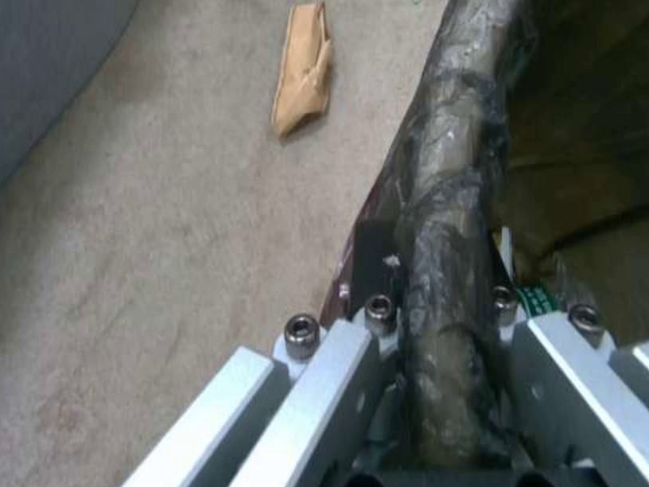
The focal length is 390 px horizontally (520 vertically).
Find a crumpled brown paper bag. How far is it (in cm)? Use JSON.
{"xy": [305, 69], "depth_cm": 57.8}
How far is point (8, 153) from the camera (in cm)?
54.2
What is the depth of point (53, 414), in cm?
43.4
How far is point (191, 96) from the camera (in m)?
0.616
